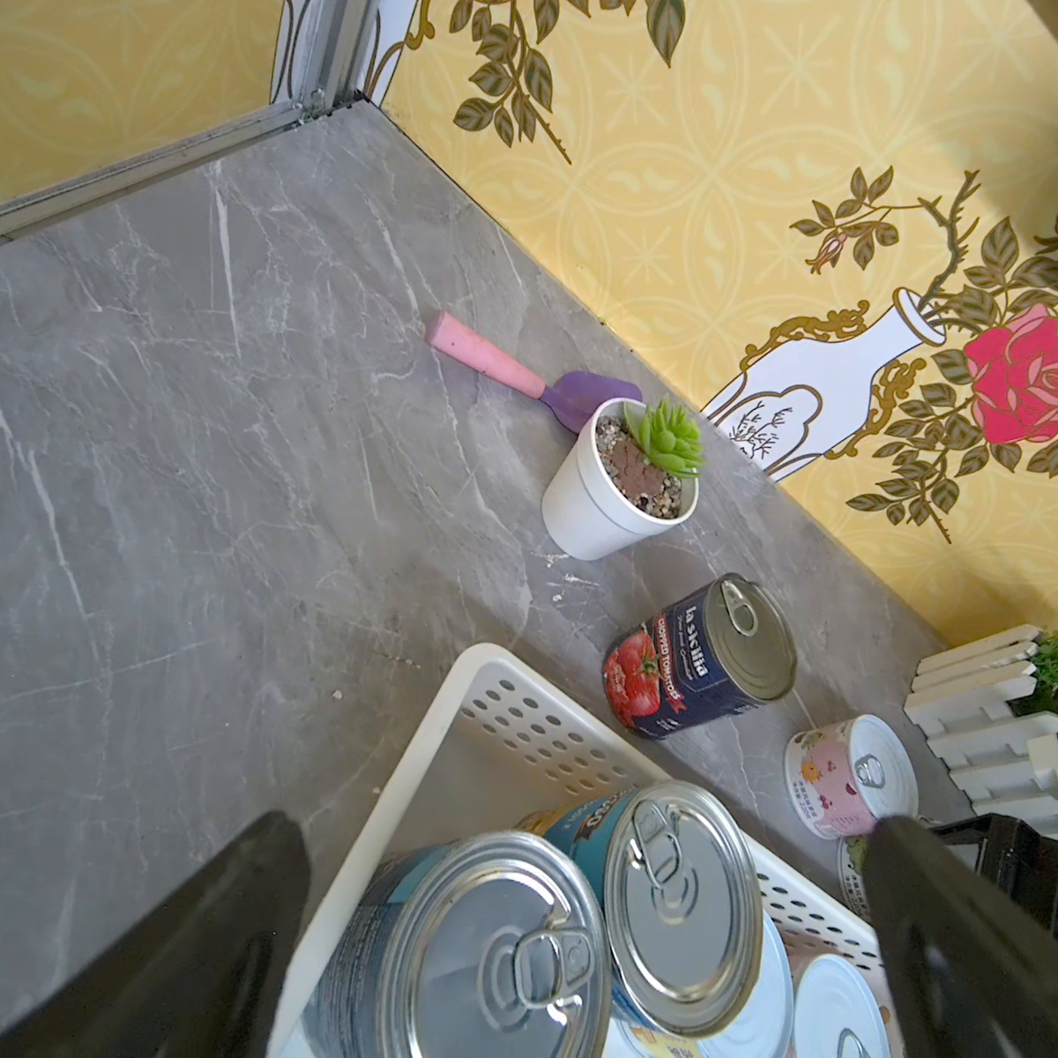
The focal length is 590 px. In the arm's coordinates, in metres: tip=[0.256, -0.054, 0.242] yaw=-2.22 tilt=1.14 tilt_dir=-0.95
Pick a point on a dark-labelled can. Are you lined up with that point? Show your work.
Dark-labelled can: pixel (468, 967)
Going straight down, the gripper lands at: (332, 893)
Offset right in the image: about 0.042 m
Offset up in the image: about -0.019 m
Image right, in the arm's axes = (cos(yaw), sin(yaw)) = (cos(-2.22), sin(-2.22)) = (-0.605, -0.797)
Image up, in the arm's axes = (-sin(yaw), cos(yaw)) = (0.797, -0.605)
Move = offset right * image right + offset up * image up = 0.042 * (-0.605, -0.797) + (-0.019) * (0.797, -0.605) = (-0.041, -0.022) m
New position = tip + move = (0.256, -0.054) + (-0.041, -0.022) = (0.215, -0.076) m
Distance to move = sqrt((-0.041)^2 + (-0.022)^2) = 0.047 m
Lined up (within 0.02 m)? 0.047 >= 0.02, so no
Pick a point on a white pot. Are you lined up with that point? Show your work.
White pot: pixel (598, 523)
Going straight down, the gripper lands at: (332, 893)
Offset right in the image: about 0.135 m
Offset up in the image: about 0.204 m
Image right, in the arm's axes = (cos(yaw), sin(yaw)) = (cos(-2.22), sin(-2.22)) = (-0.605, -0.797)
Image up, in the arm's axes = (-sin(yaw), cos(yaw)) = (0.797, -0.605)
Move = offset right * image right + offset up * image up = 0.135 * (-0.605, -0.797) + 0.204 * (0.797, -0.605) = (0.081, -0.231) m
New position = tip + move = (0.256, -0.054) + (0.081, -0.231) = (0.337, -0.285) m
Distance to move = sqrt(0.081^2 + (-0.231)^2) = 0.245 m
Lined up (within 0.02 m)? 0.245 >= 0.02, so no
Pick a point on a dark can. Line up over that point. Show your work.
Dark can: pixel (704, 663)
Going straight down, the gripper lands at: (332, 893)
Offset right in the image: about 0.177 m
Offset up in the image: about 0.108 m
Image right, in the arm's axes = (cos(yaw), sin(yaw)) = (cos(-2.22), sin(-2.22)) = (-0.605, -0.797)
Image up, in the arm's axes = (-sin(yaw), cos(yaw)) = (0.797, -0.605)
Move = offset right * image right + offset up * image up = 0.177 * (-0.605, -0.797) + 0.108 * (0.797, -0.605) = (-0.021, -0.206) m
New position = tip + move = (0.256, -0.054) + (-0.021, -0.206) = (0.235, -0.260) m
Distance to move = sqrt((-0.021)^2 + (-0.206)^2) = 0.207 m
Lined up to begin with (within 0.02 m)? 0.207 >= 0.02, so no
